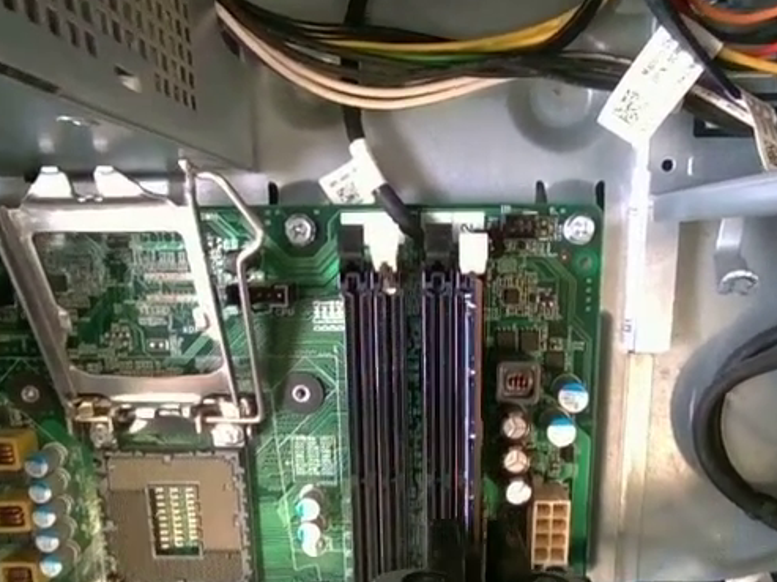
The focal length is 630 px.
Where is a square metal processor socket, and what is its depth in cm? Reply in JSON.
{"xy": [175, 513], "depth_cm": 17.6}
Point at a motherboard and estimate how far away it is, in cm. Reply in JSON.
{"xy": [226, 426], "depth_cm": 16.9}
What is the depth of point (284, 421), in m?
0.171
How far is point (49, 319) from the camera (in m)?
0.150
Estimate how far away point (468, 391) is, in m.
0.152
